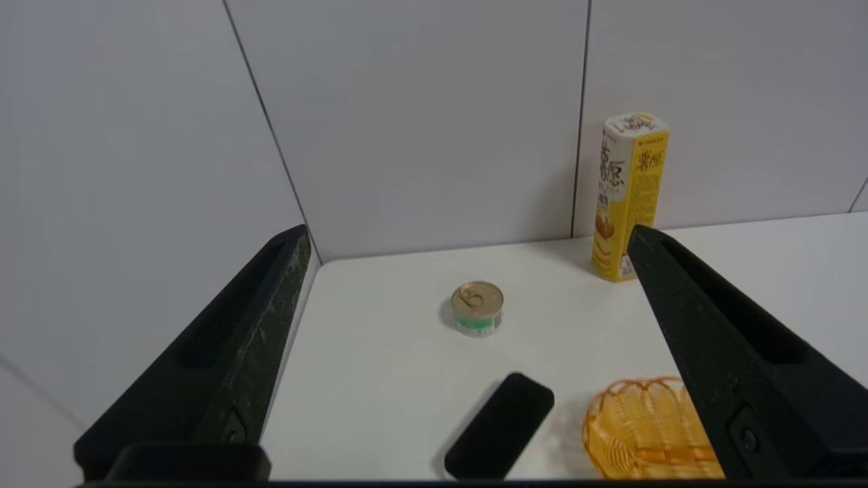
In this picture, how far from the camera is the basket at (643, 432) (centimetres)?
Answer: 39.5cm
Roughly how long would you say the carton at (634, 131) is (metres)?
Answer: 0.217m
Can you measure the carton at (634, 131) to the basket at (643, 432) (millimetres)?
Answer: 303mm
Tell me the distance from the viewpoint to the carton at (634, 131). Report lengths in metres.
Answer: 0.467m
